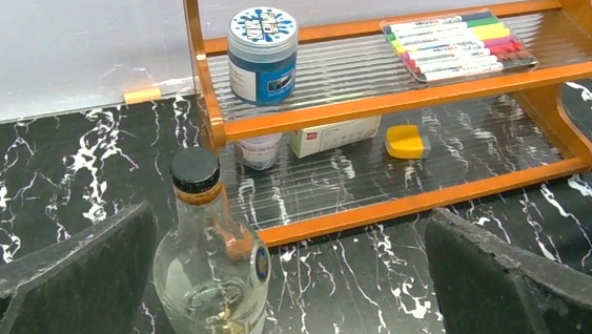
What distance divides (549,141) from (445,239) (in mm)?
610

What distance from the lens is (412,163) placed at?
605 millimetres

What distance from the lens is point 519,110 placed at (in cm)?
68.6

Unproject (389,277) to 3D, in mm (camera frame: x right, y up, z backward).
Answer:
(103, -121, -500)

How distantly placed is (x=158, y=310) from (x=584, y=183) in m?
0.558

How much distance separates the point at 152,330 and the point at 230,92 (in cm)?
24.6

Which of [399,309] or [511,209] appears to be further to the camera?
[511,209]

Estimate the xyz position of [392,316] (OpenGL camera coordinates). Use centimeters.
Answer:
(10.1, -15.6, -47.3)

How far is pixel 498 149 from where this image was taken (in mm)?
632

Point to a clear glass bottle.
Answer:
[212,276]

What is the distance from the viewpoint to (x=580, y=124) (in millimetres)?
675

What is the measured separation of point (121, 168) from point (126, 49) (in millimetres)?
167

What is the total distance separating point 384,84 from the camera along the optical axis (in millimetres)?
469

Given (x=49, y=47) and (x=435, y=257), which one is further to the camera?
(x=49, y=47)

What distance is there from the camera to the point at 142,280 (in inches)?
5.57

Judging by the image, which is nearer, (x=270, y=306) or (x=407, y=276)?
(x=270, y=306)

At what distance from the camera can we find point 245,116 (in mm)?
427

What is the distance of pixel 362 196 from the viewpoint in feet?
1.855
